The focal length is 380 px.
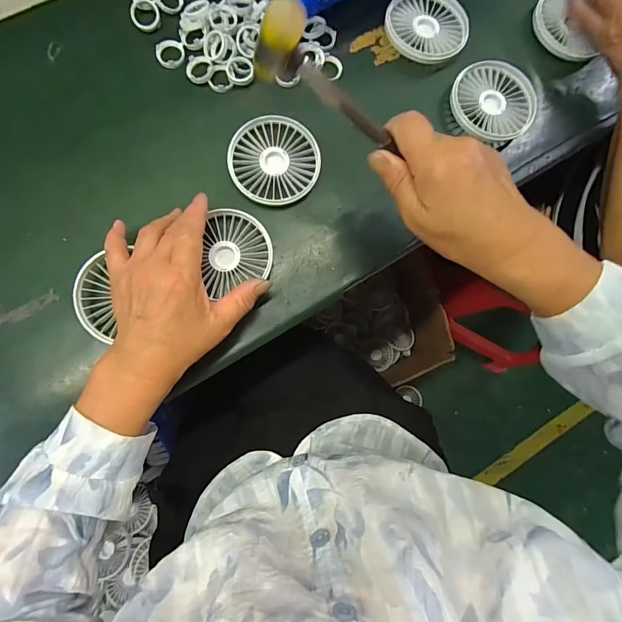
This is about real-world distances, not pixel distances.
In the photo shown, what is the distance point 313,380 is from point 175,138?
316mm

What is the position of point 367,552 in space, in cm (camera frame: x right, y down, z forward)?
(3.4, 14.5, 23.3)

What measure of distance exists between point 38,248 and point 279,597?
13.32 inches

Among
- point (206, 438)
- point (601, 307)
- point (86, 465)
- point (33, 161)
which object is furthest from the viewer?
point (206, 438)

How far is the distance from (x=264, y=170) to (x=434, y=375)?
2.837 feet

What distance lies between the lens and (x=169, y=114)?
357 millimetres

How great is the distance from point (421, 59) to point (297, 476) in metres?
0.42

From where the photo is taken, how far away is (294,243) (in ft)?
1.18

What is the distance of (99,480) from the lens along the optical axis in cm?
27.5

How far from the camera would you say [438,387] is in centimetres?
106.2

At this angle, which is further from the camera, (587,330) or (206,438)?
(206,438)

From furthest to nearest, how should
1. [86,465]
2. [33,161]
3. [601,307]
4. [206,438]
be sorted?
[206,438], [33,161], [86,465], [601,307]

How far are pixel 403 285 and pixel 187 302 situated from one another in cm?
73.6

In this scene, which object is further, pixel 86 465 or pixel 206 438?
pixel 206 438

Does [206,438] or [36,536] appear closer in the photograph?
[36,536]

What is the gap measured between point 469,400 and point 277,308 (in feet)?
2.91

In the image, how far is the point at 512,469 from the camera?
3.459 feet

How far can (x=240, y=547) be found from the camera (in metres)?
0.25

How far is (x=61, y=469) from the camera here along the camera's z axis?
264 mm

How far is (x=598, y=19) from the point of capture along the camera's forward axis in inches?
13.84

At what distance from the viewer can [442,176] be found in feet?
0.78

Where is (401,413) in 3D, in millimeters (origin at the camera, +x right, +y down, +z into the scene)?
(112, 128, 476)

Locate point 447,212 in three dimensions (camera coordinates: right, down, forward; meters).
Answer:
(0.088, -0.064, 0.242)
